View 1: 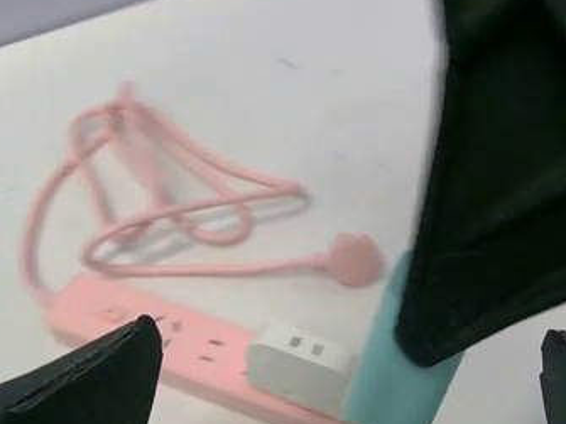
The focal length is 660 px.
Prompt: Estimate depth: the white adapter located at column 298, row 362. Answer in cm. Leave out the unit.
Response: 35.6

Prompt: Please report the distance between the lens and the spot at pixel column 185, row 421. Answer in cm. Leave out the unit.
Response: 41.5

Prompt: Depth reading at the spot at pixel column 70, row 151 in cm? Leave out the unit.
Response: 57.3

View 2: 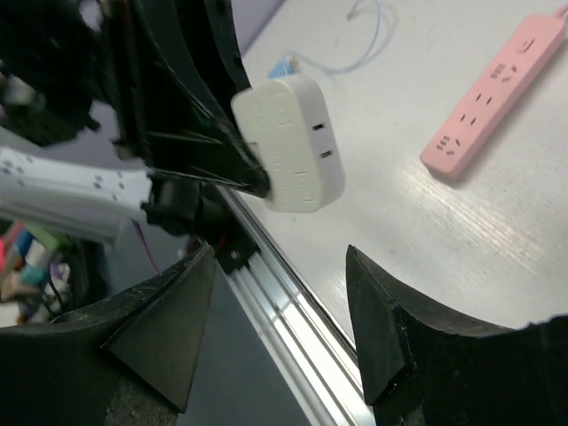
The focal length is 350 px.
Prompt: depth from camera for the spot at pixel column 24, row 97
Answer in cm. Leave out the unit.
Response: 24.3

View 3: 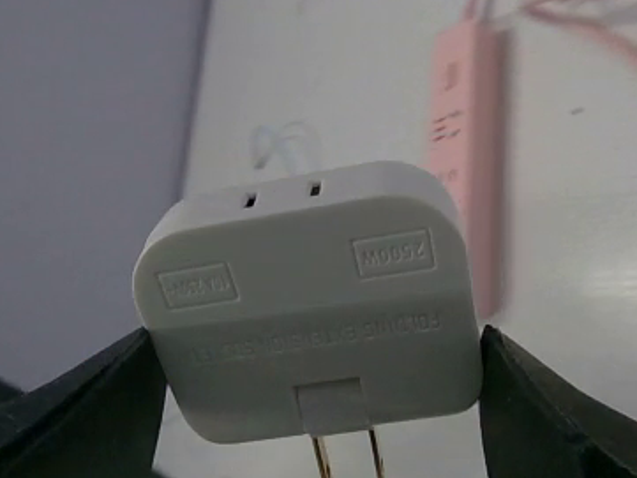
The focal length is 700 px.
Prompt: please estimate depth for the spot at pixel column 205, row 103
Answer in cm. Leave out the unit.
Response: 91.2

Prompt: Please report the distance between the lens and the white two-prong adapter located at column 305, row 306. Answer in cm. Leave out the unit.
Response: 12.7

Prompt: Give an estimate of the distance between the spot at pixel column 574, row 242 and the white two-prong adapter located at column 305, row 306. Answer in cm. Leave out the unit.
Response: 30.9

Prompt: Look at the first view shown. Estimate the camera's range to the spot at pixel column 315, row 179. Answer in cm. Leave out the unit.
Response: 56.2

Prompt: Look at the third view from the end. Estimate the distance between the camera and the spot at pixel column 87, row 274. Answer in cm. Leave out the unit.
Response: 45.7

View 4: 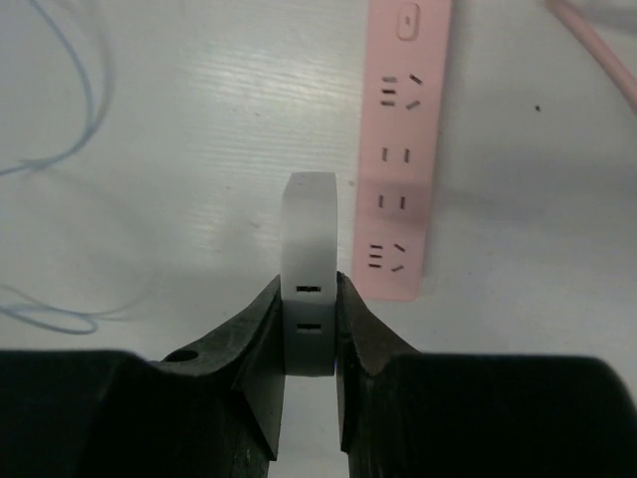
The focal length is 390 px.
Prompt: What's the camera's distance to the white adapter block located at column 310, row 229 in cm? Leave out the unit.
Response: 11.5

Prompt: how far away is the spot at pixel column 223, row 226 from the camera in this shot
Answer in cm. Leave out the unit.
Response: 29.2

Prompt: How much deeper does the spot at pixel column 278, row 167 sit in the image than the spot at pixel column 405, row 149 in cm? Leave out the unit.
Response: 4.3

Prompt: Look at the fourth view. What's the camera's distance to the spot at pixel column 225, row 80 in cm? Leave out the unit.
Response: 26.4

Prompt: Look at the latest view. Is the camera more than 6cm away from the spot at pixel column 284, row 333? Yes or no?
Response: Yes.

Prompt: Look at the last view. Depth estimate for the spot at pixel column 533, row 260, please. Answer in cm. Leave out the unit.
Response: 26.0

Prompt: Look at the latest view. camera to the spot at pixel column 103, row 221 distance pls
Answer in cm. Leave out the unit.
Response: 30.7

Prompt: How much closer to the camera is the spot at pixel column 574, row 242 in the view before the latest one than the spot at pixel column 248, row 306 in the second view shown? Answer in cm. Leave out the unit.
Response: 12.0

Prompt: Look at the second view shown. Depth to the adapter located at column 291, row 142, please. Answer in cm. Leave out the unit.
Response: 16.1

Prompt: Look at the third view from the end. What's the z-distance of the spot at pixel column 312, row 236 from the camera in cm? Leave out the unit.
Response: 49.5

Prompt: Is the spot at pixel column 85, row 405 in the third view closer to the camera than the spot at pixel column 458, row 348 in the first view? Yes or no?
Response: Yes.

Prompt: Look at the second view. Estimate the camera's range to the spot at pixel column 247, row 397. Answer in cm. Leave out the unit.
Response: 46.8

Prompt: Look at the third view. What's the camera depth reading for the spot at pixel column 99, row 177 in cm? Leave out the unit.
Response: 86.9

